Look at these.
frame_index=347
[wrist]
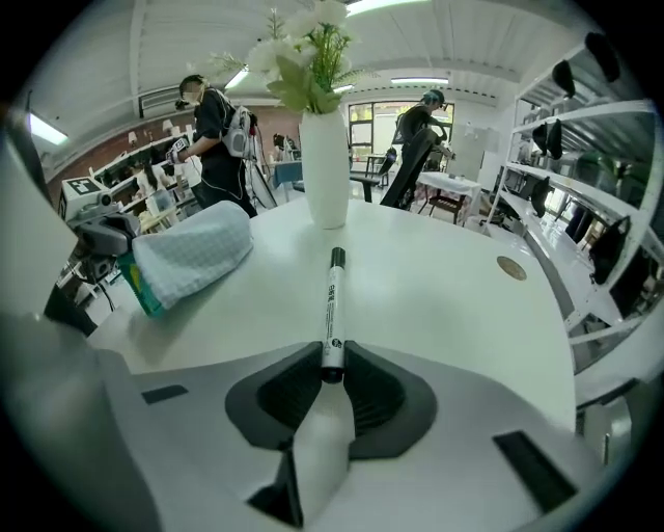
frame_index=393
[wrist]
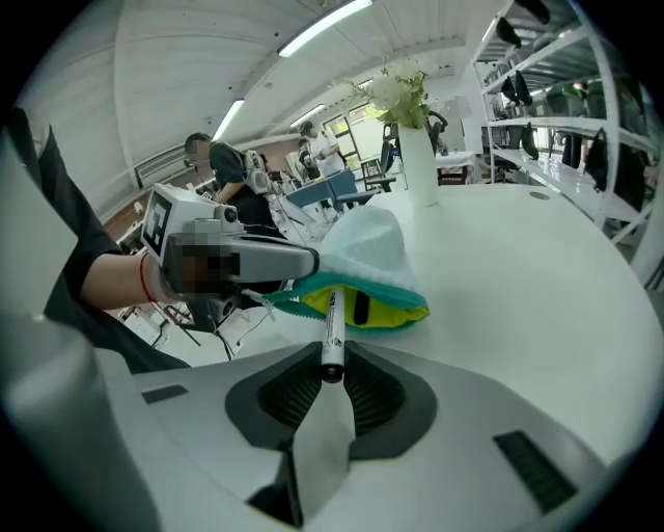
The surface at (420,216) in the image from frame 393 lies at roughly twelve inches from the camera.
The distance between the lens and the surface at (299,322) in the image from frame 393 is eight inches.
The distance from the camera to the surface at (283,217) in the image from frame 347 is thirteen inches.
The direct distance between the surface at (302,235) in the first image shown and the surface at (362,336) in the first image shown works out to eight inches.
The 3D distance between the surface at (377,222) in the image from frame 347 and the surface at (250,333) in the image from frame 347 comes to ten inches.
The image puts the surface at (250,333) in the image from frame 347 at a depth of five inches.
